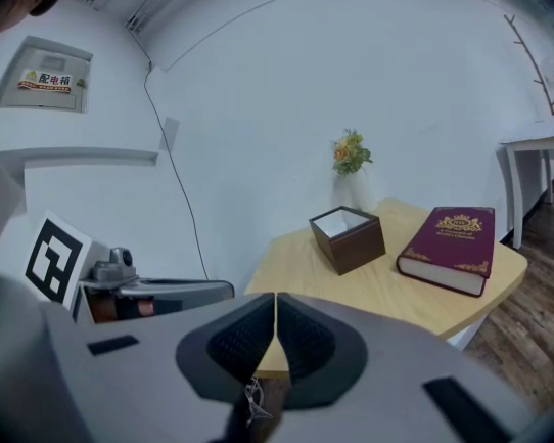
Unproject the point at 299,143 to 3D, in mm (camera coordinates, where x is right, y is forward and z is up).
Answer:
(104, 641, 347)

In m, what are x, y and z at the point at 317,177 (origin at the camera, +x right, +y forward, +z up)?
(0.181, 0.664, 0.196)

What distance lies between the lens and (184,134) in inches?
29.16

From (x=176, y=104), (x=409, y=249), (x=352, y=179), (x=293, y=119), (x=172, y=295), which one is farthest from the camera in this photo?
(x=176, y=104)

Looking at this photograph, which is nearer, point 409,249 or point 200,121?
point 409,249

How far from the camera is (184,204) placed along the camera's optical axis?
83.7cm

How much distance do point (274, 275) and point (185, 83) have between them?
1165mm

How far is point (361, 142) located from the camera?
0.502m

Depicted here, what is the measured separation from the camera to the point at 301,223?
0.730 metres

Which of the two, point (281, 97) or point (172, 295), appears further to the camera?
point (281, 97)

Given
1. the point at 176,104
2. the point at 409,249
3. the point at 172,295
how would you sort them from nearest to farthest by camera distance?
the point at 172,295 < the point at 409,249 < the point at 176,104

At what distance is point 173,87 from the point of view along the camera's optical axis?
676 mm

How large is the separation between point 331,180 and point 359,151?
19.0cm

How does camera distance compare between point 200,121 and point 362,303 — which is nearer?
point 362,303

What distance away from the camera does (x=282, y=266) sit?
1.584 ft

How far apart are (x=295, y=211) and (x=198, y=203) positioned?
54.8 cm

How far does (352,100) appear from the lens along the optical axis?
0.541 metres

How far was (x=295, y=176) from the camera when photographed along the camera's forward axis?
2.237 ft

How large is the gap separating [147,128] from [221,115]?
0.461 metres

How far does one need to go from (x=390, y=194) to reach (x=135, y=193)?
1.240m

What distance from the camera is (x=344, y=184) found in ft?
2.120

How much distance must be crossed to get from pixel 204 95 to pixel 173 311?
1.008m

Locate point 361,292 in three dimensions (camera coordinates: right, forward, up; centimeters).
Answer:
(15.8, 25.7, -13.3)
